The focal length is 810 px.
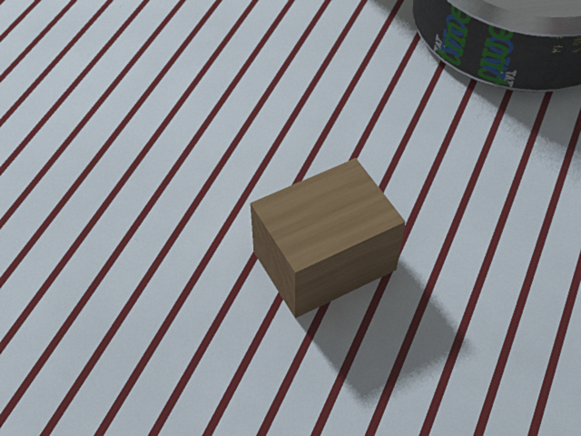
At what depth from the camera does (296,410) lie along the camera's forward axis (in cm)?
22.9

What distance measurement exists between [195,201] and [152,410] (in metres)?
0.07

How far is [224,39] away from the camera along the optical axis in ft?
1.05

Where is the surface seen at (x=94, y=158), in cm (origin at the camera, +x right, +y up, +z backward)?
(-6.8, 2.1, -28.4)

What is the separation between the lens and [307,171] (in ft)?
0.92

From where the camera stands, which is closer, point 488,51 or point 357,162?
point 357,162

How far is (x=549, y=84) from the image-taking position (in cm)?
29.4

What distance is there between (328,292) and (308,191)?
3.1 centimetres

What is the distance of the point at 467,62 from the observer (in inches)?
11.72

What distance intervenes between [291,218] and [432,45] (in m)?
0.11

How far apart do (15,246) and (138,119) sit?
65 mm

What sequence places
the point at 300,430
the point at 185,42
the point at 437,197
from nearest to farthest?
the point at 300,430, the point at 437,197, the point at 185,42

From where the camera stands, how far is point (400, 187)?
276 millimetres

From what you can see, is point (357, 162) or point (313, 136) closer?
point (357, 162)

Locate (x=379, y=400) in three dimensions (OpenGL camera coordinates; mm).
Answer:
(25, -52, -230)

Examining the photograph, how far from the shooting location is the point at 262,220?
9.29 inches

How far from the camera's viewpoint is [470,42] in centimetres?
29.0

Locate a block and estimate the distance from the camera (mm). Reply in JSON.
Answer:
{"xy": [326, 236], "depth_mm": 233}
